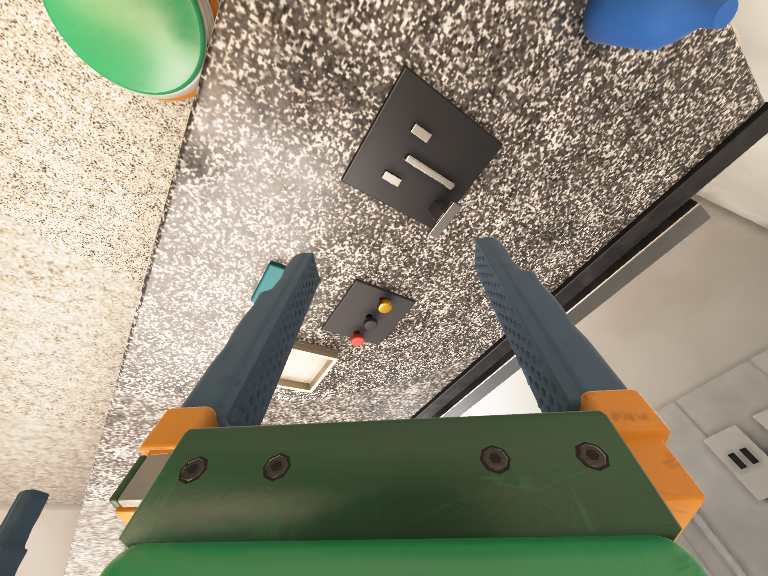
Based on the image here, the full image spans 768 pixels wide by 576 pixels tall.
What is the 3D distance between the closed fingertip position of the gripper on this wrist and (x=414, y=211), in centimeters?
36.1

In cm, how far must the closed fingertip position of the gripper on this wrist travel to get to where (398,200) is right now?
34.6

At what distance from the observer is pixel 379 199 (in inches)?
19.11

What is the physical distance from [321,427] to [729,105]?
0.77 m

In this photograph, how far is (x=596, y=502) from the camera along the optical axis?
0.05 meters

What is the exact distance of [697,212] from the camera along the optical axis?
60.6 cm

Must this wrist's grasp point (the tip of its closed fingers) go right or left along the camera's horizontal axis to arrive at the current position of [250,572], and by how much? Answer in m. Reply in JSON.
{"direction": "left", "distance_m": 0.023}

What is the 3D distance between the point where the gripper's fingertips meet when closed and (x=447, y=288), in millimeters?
495

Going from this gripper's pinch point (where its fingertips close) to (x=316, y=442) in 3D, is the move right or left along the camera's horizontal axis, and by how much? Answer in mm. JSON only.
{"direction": "left", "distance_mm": 18}

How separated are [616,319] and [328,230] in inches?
69.54

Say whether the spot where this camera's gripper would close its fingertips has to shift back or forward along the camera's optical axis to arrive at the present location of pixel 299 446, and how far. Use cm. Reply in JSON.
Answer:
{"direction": "back", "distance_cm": 10.8}

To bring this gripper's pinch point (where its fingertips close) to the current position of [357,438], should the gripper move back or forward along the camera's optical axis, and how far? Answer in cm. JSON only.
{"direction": "back", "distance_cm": 10.8}

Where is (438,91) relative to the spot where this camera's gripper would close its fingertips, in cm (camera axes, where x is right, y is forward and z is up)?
(6.3, 24.1, 23.2)

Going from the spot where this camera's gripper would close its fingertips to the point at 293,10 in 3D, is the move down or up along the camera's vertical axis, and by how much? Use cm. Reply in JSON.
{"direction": "up", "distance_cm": 27.3}

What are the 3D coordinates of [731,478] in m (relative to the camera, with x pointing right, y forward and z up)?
(1.273, 1.193, -0.698)

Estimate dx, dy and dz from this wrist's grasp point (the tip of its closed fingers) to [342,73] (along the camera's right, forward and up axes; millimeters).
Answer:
(-54, 214, 237)

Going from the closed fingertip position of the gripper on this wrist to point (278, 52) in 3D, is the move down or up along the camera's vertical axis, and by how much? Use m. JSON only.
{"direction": "up", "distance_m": 0.244}

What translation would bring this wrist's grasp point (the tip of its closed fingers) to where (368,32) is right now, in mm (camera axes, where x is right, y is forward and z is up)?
(-23, 194, 269)

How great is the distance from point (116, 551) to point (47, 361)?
1.12m

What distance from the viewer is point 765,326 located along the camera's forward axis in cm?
125.4
